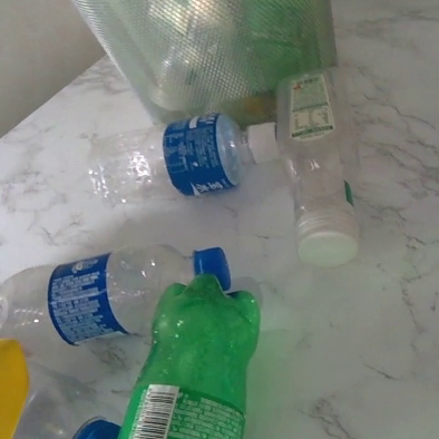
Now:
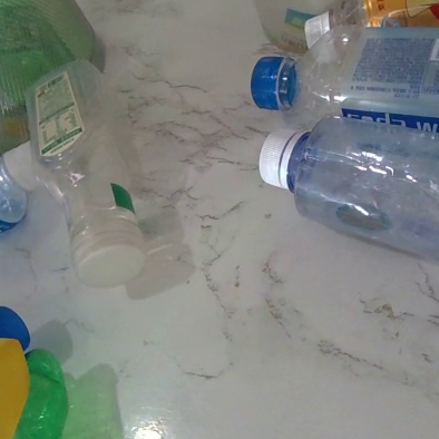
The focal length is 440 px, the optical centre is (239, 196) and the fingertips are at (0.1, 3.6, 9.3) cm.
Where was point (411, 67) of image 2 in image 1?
out of view
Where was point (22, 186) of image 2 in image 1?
[254, 157]
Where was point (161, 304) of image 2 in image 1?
[352, 298]
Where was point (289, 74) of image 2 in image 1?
out of view
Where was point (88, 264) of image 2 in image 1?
[313, 240]
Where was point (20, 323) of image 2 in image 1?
[227, 267]
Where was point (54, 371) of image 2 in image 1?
[252, 313]
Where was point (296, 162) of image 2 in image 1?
out of view
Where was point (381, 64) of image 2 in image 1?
out of view
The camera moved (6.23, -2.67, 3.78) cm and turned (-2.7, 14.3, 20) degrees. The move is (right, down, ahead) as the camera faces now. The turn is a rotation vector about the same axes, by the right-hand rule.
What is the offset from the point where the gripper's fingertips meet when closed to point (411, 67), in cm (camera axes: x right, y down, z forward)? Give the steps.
In image 1: out of view, so can't triangulate
Depth ≈ 20.5 cm
Right of the camera = (x - centre x) × depth / focal length = (411 - 239) × 20.5 / 440 = 8.0 cm
Down from the camera = (y - centre y) × depth / focal length = (67 - 196) × 20.5 / 440 = -6.0 cm
Offset = (right, down, depth) - fingertips = (8.0, -6.0, 20.5) - (0.1, 3.6, 9.3) = (7.9, -9.6, 11.2) cm
Would closing now pinch that exact spot? no
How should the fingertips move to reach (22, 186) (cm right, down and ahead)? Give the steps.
In image 1: (254, 157)
Lens distortion: small
Corrected for the turn = (254, 157) rotated by (2.7, -14.3, -20) degrees = (126, 152)
Parallax in x = 126 - 22 = 104 px
Pixels from centre = 126 - 239 = -113 px
Depth = (focal length × move right - pixels from centre × move ahead) / parallax = (440 × 6.23 - (-113) × 3.78) / 104 = (2741.2 - (-427.14)) / 104 = 3168.34 / 104 = 30.5 cm
Right of the camera = (x - centre x) × depth / focal length = (22 - 239) × 30.5 / 440 = -15.0 cm
Down from the camera = (y - centre y) × depth / focal length = (186 - 196) × 30.5 / 440 = -0.7 cm
Offset = (right, down, depth) - fingertips = (-15.0, -0.7, 30.5) - (0.1, 3.6, 9.3) = (-15.1, -4.3, 21.2) cm
Would closing now pinch that exact spot? no
